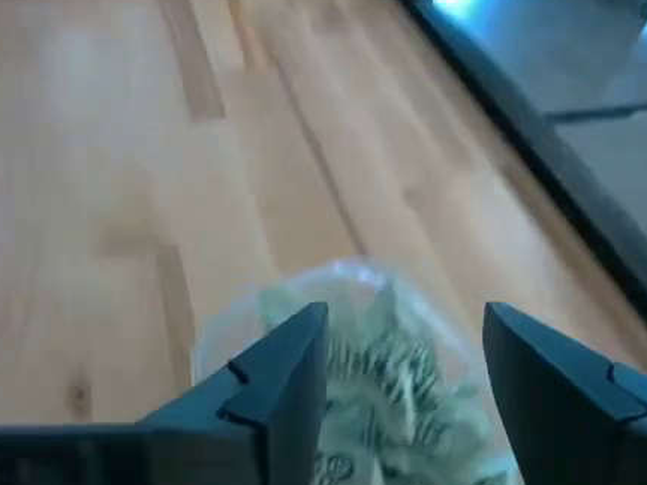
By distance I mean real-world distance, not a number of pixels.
If I drew a straight line from pixel column 35, row 365 to pixel column 535, row 213, how long would it be? Roughly is fine.
28 centimetres.
Do you think pixel column 35, row 365 or pixel column 610, row 139 is closer to the camera?
Pixel column 35, row 365.
Pixel column 610, row 139 is how far from pixel column 598, row 12? Roughly is fine.
119 centimetres.
What depth does the camera see pixel column 598, row 12 at? Roughly is fine.
251 centimetres.
Which is at a greater distance from the camera, pixel column 195, row 273 or pixel column 493, row 177?
Pixel column 493, row 177.
